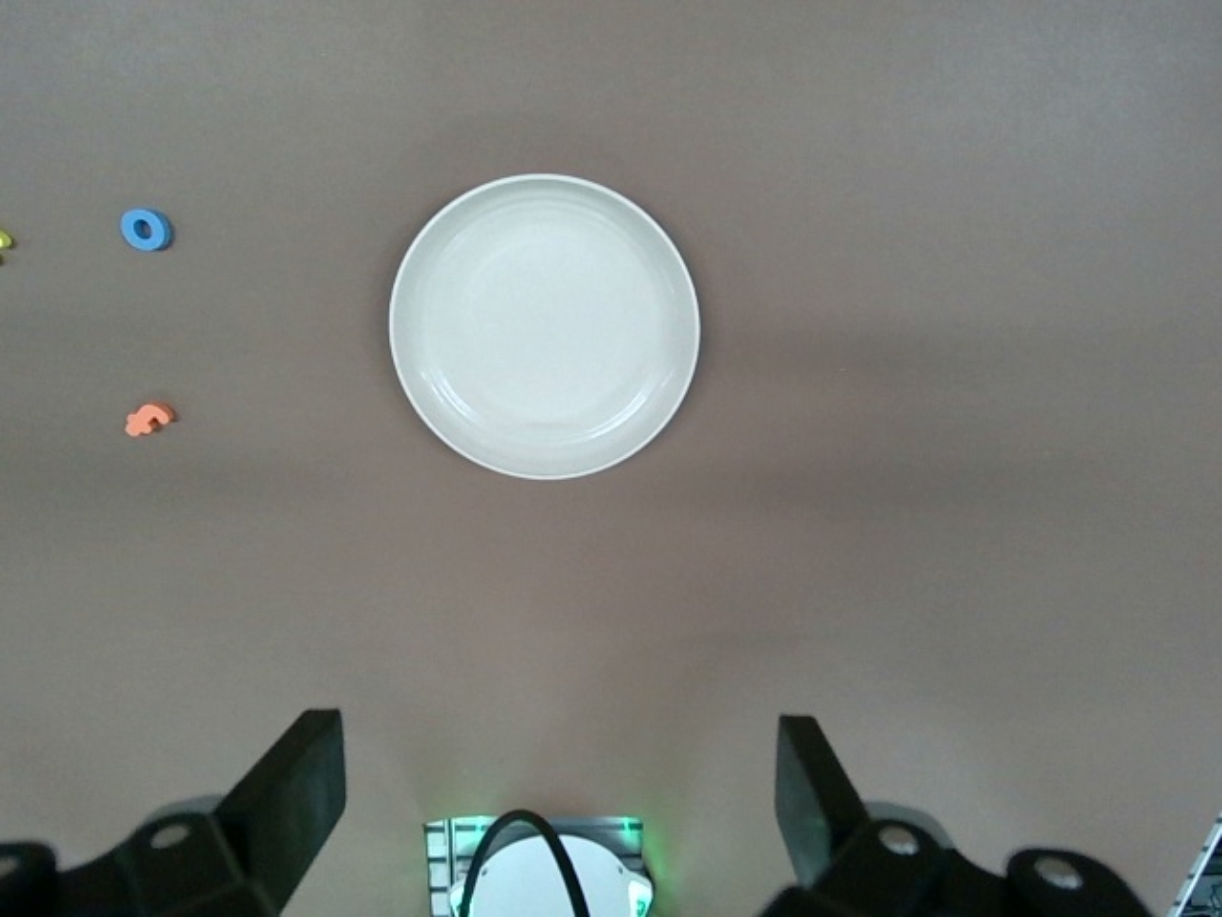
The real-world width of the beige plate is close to 19.7 centimeters.
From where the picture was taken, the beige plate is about 49.1 centimeters away.
